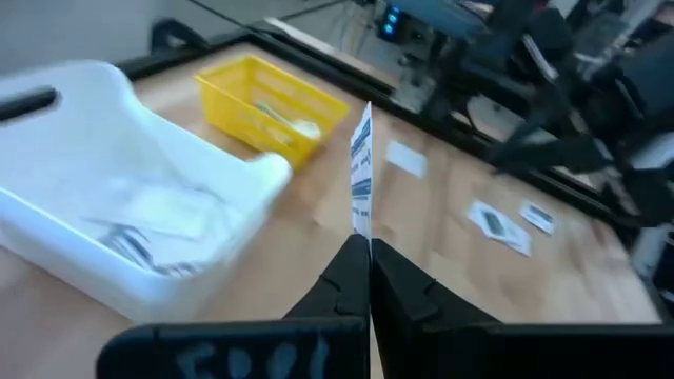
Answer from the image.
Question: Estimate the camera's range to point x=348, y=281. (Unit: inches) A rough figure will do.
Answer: Its depth is about 3 in.

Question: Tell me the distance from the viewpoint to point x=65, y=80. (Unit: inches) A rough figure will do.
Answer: Somewhere near 10 in.

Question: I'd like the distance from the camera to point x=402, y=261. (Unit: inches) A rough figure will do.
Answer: Estimated at 3 in.

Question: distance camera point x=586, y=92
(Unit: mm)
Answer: About 262 mm from the camera.

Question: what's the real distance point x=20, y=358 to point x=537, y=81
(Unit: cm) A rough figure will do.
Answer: They're about 43 cm apart.

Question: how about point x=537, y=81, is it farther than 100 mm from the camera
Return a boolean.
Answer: true

